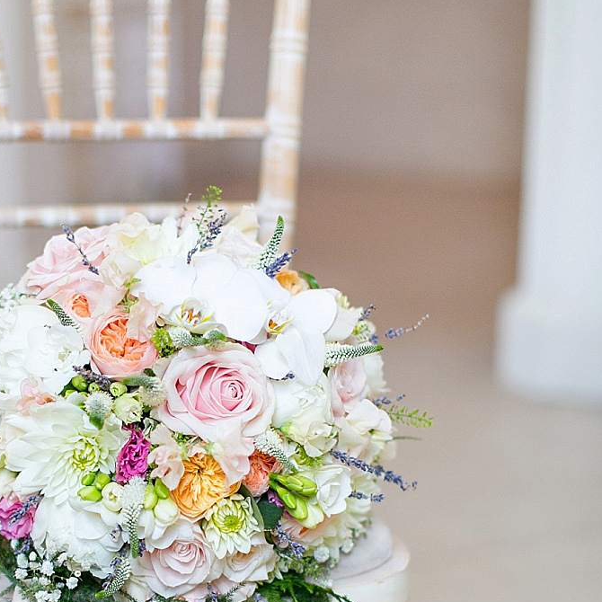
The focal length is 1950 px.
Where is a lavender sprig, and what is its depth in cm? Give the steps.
Location: (374, 470)
Edge pixels: (330, 452), (415, 487)
Apparent size = √((415 − 330)² + (487 − 452)²) = 92 px
True size ≈ 7.5 cm
Depth = focal length × true size ÷ apparent size = 1950 × 7.5 ÷ 92 = 159.0 cm
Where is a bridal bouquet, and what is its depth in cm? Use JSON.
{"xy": [172, 532], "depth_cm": 148.3}
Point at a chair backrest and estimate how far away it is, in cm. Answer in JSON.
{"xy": [101, 69], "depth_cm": 190.1}
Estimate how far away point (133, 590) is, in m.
1.503
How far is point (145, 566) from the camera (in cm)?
149.9
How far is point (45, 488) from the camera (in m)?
1.486
